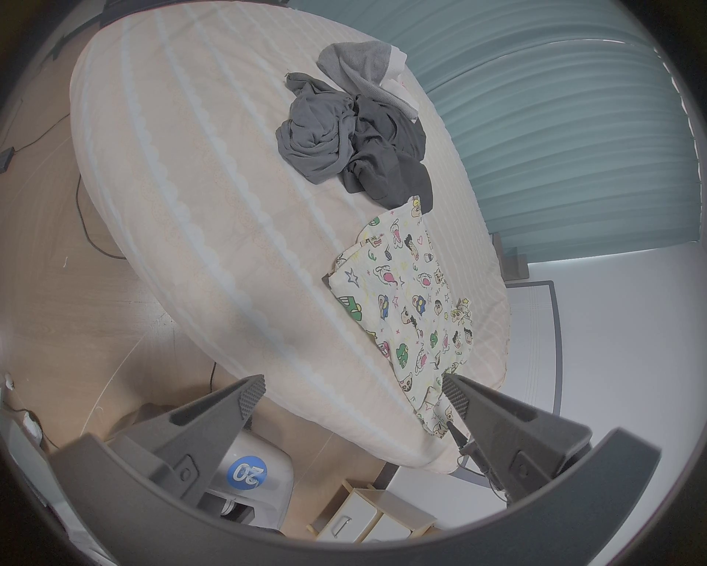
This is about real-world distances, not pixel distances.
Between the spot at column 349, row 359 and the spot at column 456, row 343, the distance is 444 mm.
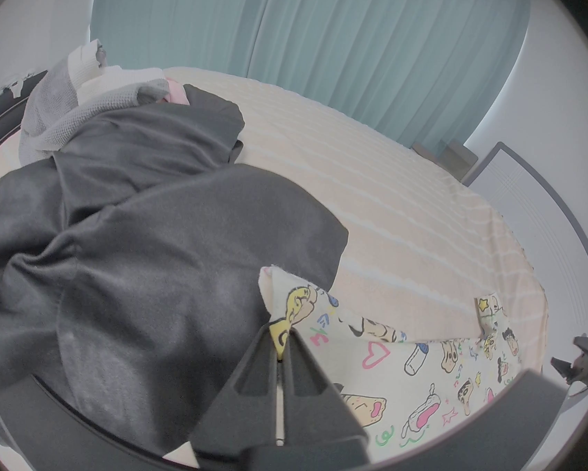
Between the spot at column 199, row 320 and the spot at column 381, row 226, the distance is 256 mm.
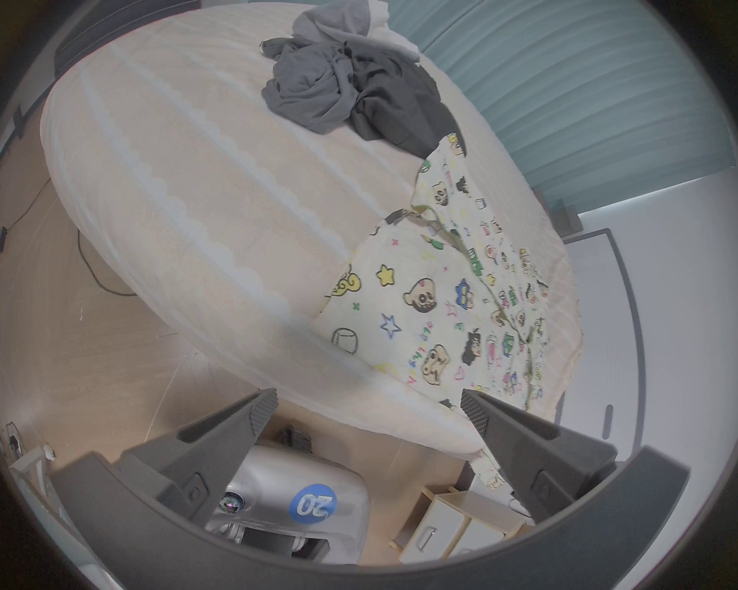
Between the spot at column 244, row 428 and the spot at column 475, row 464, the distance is 434 mm.
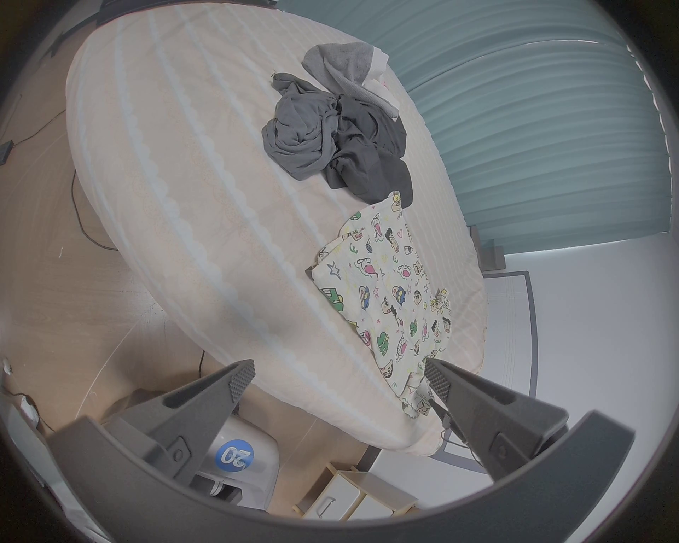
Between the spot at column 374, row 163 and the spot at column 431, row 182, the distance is 609 mm.
